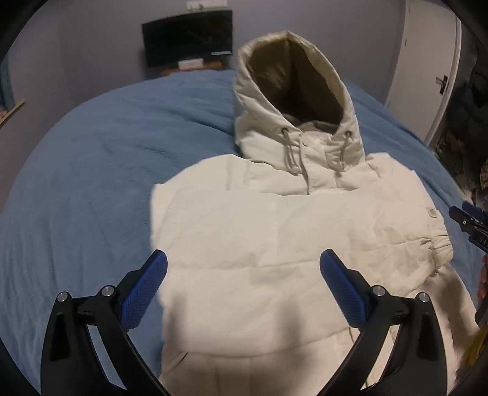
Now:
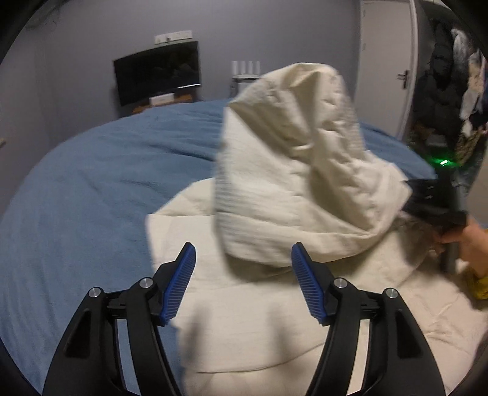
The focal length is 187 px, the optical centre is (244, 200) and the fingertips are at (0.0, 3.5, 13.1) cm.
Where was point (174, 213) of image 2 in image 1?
[180, 186]
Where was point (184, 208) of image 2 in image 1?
[192, 181]
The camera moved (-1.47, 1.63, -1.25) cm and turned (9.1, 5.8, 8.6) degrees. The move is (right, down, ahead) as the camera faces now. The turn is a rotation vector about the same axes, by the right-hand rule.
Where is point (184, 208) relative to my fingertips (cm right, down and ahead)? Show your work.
In image 1: (192, 181)
Lens distortion: small
Without the rotation = (192, 181) rotated by (-9.1, -5.8, -8.6) degrees = (171, 220)
Parallax in x = 171 - 184 = -13 px
Pixels from centre = 171 - 244 = -73 px
Depth = (focal length · move right - pixels from centre · move ahead) / parallax = (187 · (-1.47) - (-73) · (-1.25)) / (-13) = (-274.89 - 91.25) / (-13) = -366.14 / (-13) = 28.2 cm
Right of the camera ≈ -9.3 cm
Down from the camera ≈ 1.3 cm
From the fingertips = (right, down, depth) - fingertips = (-9.3, 1.3, 28.2) - (0.0, 3.5, 13.1) = (-9.3, -2.2, 15.1) cm
If I closed now, would that point be between the fingertips? no
